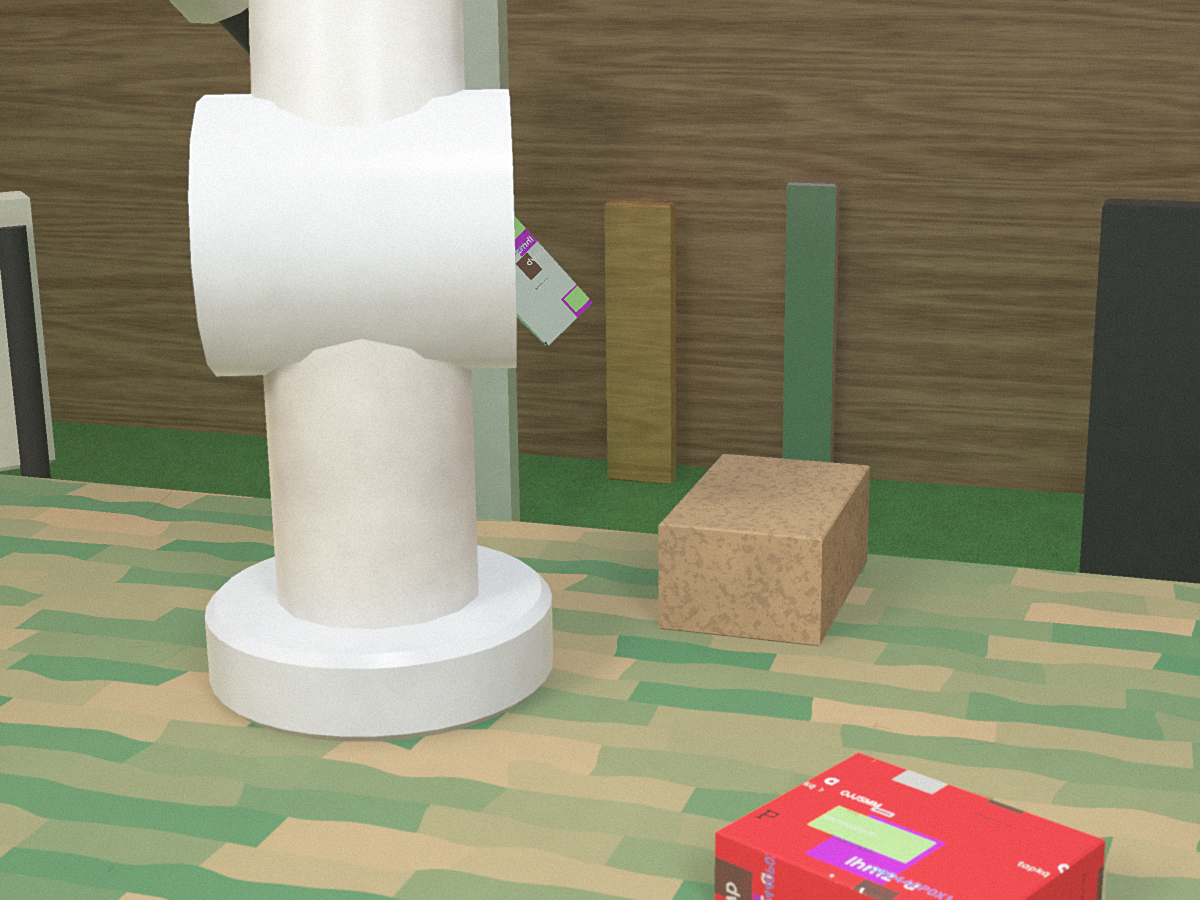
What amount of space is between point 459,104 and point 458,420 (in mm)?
118

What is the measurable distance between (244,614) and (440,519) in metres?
0.087

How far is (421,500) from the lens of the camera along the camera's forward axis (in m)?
0.723

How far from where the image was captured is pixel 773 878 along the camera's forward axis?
0.579 metres

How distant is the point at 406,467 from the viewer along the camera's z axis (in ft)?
2.353

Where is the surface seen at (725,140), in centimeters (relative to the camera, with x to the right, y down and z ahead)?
(23.5, -58.1, 362.9)

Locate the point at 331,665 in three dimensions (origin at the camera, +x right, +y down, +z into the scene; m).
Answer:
(-0.098, 0.079, 0.707)

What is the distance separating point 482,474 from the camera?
3188mm

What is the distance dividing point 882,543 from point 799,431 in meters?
0.369

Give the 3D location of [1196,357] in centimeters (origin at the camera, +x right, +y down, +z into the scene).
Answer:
(78.1, -12.1, 253.2)

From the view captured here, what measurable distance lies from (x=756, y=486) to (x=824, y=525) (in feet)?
0.193

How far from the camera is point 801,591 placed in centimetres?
79.5

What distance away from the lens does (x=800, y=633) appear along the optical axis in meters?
0.800

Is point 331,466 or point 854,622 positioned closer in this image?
point 331,466

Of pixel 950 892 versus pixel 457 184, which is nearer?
pixel 950 892

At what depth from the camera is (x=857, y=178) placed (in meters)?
3.581

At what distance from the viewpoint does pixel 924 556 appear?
3.314 m

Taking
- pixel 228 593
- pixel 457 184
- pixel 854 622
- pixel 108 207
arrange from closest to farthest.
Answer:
1. pixel 457 184
2. pixel 228 593
3. pixel 854 622
4. pixel 108 207

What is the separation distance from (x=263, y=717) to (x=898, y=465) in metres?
3.072

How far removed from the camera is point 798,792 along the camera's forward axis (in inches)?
24.20

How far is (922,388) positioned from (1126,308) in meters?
1.123

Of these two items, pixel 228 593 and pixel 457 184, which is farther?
pixel 228 593

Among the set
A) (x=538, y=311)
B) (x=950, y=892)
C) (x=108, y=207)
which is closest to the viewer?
(x=950, y=892)
